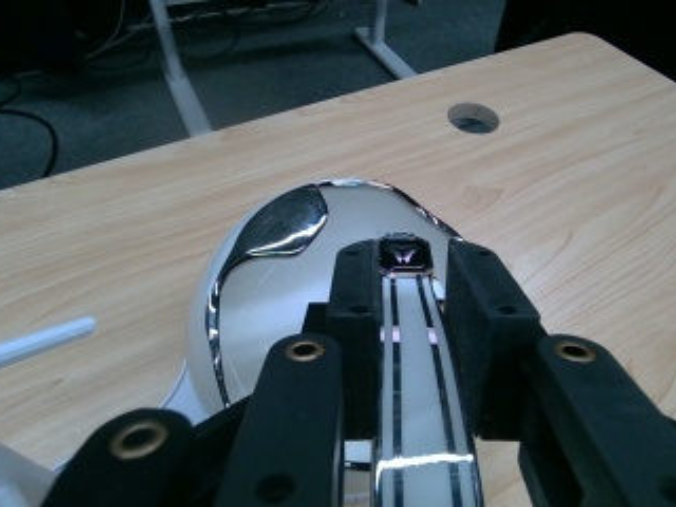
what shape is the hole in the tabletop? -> round
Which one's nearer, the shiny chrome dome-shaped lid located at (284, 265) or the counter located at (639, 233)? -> the shiny chrome dome-shaped lid
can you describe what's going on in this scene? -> a black gripper is reaching over a light wood table, with a long pale strip with shiny stripes between its fingers. just beyond it is a rounded, glossy whitish object with chrome trim, and a white stick-like thing lies off to the left. in the background there's a dark floor with some cables and metal table legs.
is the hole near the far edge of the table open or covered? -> it's open, with nothing covering it.
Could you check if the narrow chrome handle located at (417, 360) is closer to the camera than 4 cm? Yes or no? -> no
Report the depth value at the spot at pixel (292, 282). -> about 17.3 cm
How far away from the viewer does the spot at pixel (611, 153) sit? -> about 40.1 cm
